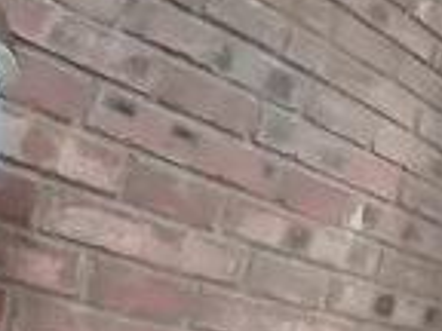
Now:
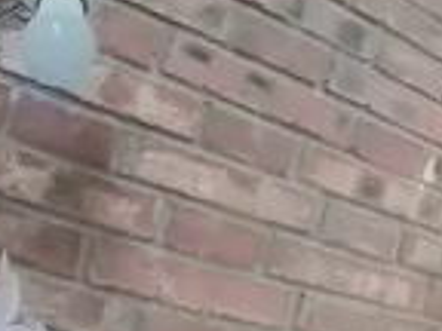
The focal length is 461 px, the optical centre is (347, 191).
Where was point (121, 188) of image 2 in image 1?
[43, 245]
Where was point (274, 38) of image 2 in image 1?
[200, 89]
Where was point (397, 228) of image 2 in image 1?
[324, 276]
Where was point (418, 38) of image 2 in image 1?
[348, 85]
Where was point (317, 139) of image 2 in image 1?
[243, 190]
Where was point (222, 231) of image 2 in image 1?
[146, 286]
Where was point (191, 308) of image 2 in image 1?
out of view
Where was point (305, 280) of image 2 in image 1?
out of view
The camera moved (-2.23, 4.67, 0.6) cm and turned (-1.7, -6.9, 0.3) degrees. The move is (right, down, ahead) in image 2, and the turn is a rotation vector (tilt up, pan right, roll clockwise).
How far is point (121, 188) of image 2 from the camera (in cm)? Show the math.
Same point in image 1: (43, 245)
Lens distortion: too large to triangulate
Estimated depth ~ 45.7 cm
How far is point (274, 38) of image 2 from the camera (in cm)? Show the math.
Same point in image 1: (200, 89)
Lens distortion: too large to triangulate
Estimated depth ~ 53.1 cm
